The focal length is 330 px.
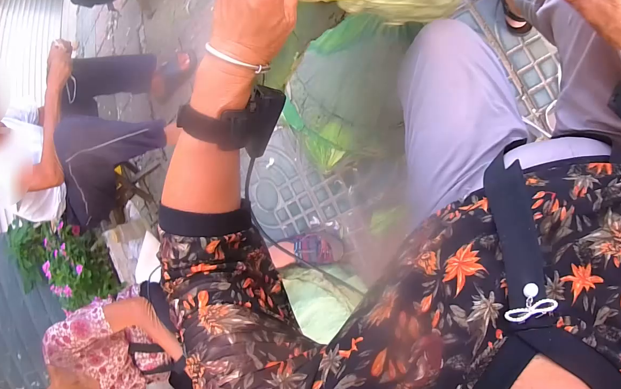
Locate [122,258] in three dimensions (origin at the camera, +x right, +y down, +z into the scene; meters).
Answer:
(-0.899, 0.333, 1.371)

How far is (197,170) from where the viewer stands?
28.0cm

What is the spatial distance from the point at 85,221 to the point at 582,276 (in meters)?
1.225

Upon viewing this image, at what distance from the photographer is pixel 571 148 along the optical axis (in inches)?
10.16

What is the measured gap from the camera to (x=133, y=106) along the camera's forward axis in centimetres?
136.4

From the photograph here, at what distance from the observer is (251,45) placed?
0.254 metres

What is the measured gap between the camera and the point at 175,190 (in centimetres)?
28.7

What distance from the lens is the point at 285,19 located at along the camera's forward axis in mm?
254

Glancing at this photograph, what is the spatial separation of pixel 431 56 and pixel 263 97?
22.2 cm

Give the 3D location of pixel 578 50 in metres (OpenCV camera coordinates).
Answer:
(0.278, -0.142, 0.235)

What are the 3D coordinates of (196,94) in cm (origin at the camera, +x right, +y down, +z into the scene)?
(-10.5, -8.5, 27.6)

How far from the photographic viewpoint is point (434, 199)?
1.255ft

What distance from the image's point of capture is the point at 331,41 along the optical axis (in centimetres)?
70.4

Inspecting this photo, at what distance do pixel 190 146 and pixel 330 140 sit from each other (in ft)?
1.669

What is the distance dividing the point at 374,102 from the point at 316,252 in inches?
16.55

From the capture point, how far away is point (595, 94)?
0.764ft
